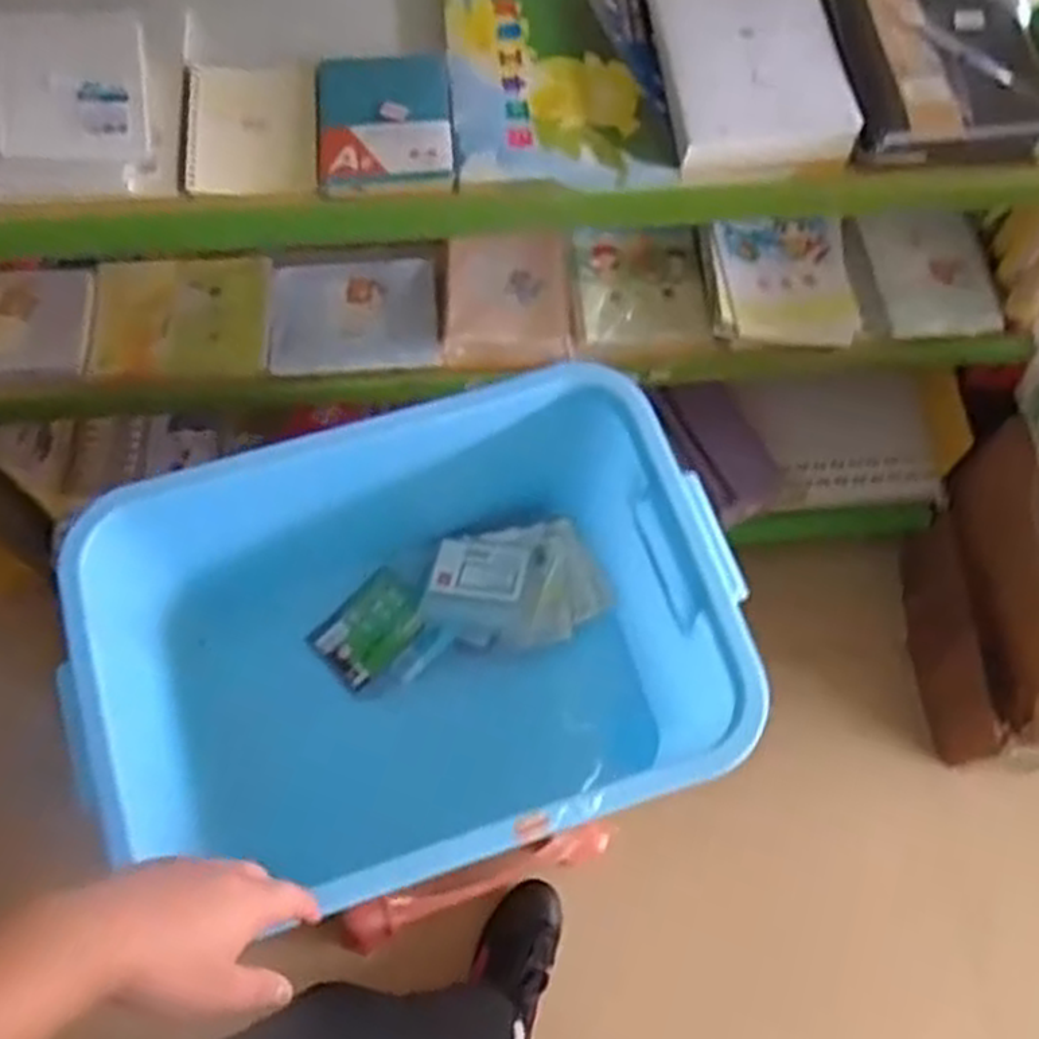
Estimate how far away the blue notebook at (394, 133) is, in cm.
88.1
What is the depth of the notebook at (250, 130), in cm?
88.1
